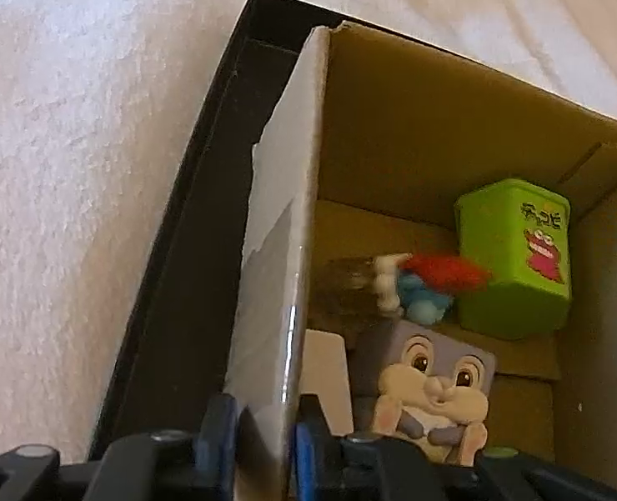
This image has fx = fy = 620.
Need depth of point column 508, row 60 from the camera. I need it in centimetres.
39.2 centimetres
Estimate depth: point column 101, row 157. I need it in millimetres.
252 millimetres
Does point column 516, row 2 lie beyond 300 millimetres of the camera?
yes
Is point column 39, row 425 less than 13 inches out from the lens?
yes
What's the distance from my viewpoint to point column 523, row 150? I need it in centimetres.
22.4 centimetres
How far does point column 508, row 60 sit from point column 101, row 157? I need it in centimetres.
27.8 centimetres
